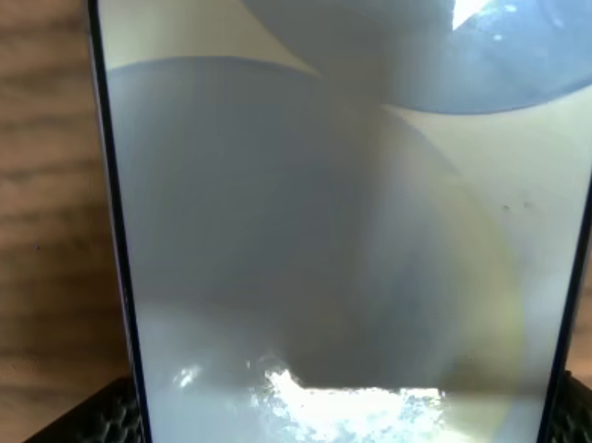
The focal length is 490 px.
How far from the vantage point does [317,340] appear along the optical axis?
0.081 meters

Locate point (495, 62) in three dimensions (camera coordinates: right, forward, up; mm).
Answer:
(27, 66, 22)

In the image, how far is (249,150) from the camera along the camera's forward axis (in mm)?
74

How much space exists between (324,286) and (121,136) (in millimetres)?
38

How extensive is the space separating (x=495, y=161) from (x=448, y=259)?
17 millimetres

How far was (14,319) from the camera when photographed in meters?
0.094

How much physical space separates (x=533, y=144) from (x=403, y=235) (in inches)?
0.91

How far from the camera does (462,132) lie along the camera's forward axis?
2.73 inches

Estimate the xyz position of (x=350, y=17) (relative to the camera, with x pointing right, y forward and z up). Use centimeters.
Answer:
(0.7, 6.6, 2.8)

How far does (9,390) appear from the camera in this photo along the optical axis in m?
0.100

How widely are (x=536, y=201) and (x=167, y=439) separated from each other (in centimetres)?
7.5

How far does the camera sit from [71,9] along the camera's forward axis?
0.077 meters

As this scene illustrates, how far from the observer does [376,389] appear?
83 mm

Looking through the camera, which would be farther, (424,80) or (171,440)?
(171,440)

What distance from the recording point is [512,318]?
78 mm

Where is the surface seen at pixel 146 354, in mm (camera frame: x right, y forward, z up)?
(-25, 85, -23)

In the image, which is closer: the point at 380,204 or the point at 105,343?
the point at 380,204

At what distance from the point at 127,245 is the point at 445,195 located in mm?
50

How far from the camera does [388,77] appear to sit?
0.068 metres

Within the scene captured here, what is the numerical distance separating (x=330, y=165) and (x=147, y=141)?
27 mm
